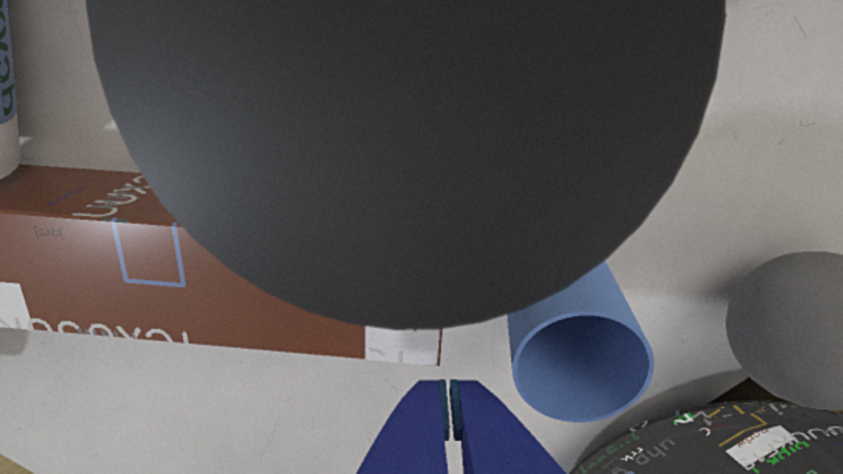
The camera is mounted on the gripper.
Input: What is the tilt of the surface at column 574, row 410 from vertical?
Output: 0°
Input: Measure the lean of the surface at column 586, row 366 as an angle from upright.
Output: 1°
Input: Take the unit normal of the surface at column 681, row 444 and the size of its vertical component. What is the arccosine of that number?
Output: 1°
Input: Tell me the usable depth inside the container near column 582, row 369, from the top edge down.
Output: 5.2 centimeters
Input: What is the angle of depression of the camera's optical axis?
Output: 65°
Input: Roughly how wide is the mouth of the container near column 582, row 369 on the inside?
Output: 3.0 centimeters
